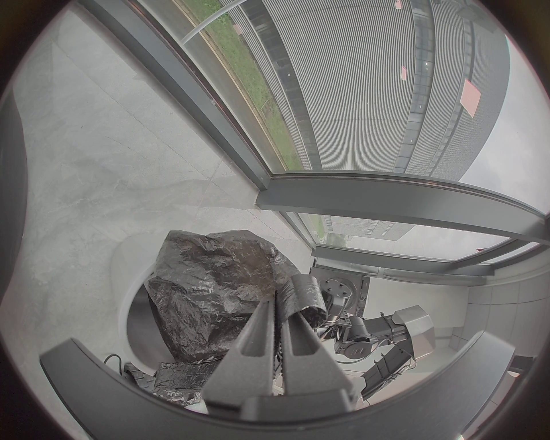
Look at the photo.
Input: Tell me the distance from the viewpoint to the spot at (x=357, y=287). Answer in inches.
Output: I'd say 67.2 inches.
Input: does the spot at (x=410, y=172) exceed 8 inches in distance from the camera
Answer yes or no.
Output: yes
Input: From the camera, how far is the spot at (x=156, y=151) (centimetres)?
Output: 26.5 centimetres from the camera.
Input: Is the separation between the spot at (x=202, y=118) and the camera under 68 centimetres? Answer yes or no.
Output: yes
